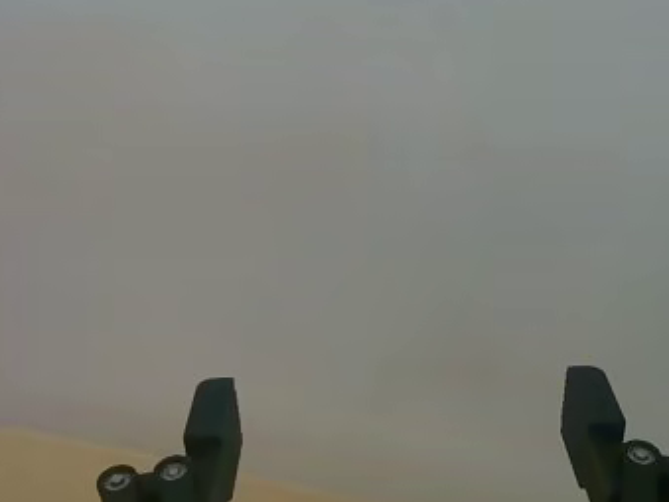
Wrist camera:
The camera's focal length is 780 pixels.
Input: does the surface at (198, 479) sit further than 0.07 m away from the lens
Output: yes
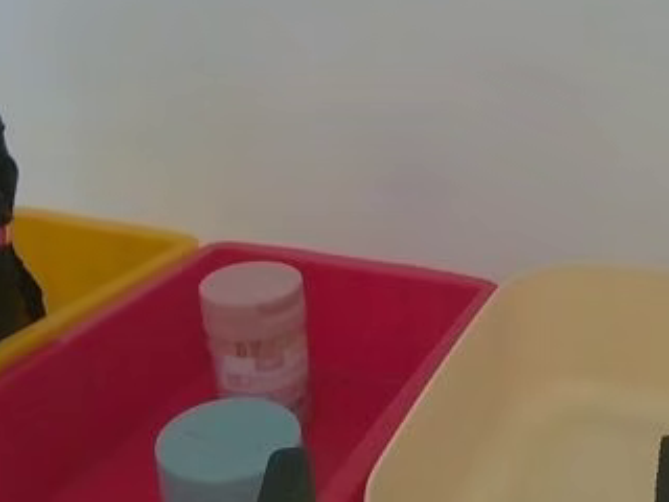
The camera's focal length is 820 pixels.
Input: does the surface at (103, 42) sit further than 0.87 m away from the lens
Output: no
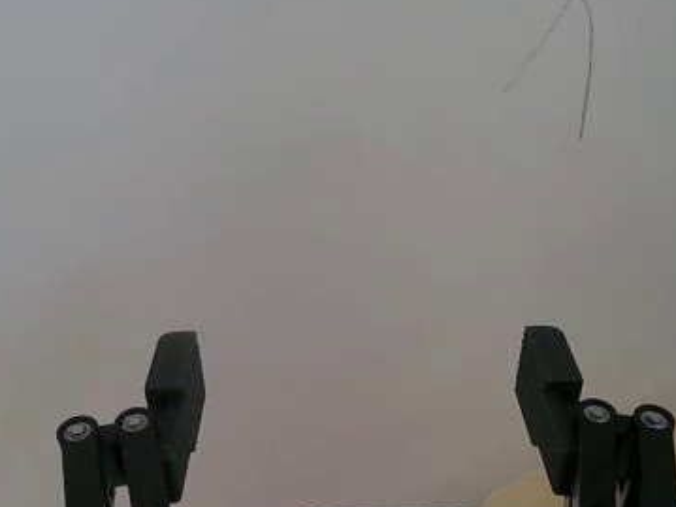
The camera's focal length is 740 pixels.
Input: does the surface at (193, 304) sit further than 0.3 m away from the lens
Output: yes
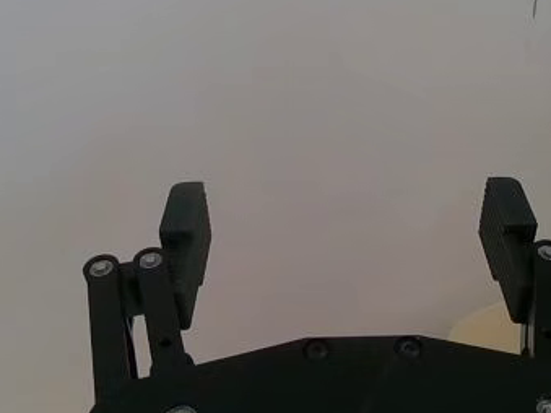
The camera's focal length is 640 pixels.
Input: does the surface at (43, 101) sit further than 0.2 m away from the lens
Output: yes
